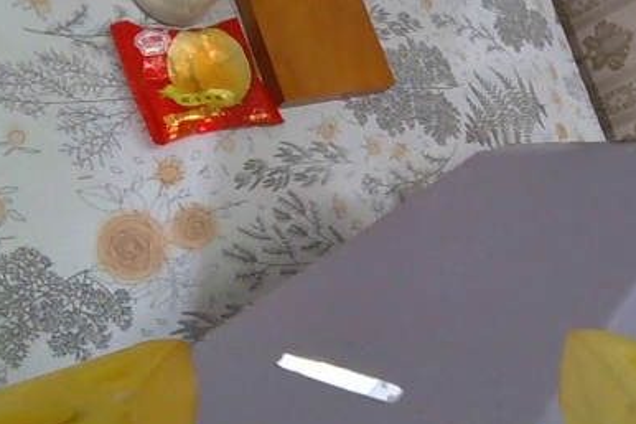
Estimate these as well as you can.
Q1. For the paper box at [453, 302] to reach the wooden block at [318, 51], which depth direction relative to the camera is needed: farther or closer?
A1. farther

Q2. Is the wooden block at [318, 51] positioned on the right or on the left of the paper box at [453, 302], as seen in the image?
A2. left

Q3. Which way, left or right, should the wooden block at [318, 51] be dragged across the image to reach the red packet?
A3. left

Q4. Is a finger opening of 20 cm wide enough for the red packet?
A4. yes

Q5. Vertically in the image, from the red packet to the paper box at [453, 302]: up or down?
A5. down

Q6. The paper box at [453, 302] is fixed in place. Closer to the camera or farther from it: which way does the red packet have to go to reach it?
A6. closer

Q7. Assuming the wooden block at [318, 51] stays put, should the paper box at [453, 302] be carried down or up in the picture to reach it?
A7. up

